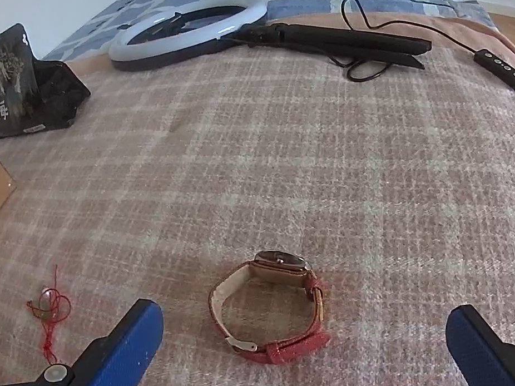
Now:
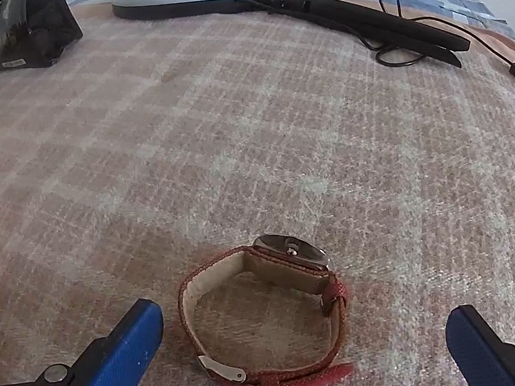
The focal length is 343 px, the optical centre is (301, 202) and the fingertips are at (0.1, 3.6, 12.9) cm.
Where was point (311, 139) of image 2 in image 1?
[293, 167]
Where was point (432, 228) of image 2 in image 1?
[392, 225]
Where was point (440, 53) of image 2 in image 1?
[403, 59]
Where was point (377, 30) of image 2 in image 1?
[345, 48]
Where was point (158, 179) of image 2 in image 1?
[182, 218]
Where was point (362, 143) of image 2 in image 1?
[335, 163]
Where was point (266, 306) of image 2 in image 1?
[271, 300]
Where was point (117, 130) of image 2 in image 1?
[141, 182]
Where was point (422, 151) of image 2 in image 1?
[385, 160]
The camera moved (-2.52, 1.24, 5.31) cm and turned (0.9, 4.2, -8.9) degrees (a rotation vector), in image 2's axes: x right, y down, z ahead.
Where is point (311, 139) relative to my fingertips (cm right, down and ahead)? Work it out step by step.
Match in image 1: (293, 167)
Lens distortion: small
Without the rotation = (293, 167) rotated by (-0.9, -4.2, 8.9) degrees = (273, 170)
Parallax in x = 273 - 311 = -38 px
Pixels from centre = 273 - 301 = -28 px
Depth = (focal length * move right - pixels from centre * move ahead) / parallax = (343 * (-2.52) - (-28) * 5.31) / (-38) = (-864.36 - (-148.68)) / (-38) = -715.68 / (-38) = 18.8 cm
Right of the camera = (x - centre x) * depth / focal length = (311 - 301) * 18.8 / 343 = 0.5 cm
Down from the camera = (y - centre y) * depth / focal length = (139 - 202) * 18.8 / 343 = -3.5 cm
Offset = (right, down, depth) - fingertips = (0.5, -3.5, 18.8) - (0.1, 3.6, 12.9) = (0.4, -7.1, 5.9) cm
If I closed now, would that point be between the fingertips? no
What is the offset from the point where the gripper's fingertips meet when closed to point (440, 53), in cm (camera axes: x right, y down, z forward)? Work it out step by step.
Match in image 1: (403, 59)
Lens distortion: too large to triangulate
Depth by eye ≈ 27.5 cm
Right of the camera ≈ 12.7 cm
Down from the camera ≈ -13.8 cm
Offset = (right, down, depth) - fingertips = (12.7, -13.8, 27.5) - (0.1, 3.6, 12.9) = (12.6, -17.4, 14.6) cm
If I closed now, would that point be between the fingertips? no
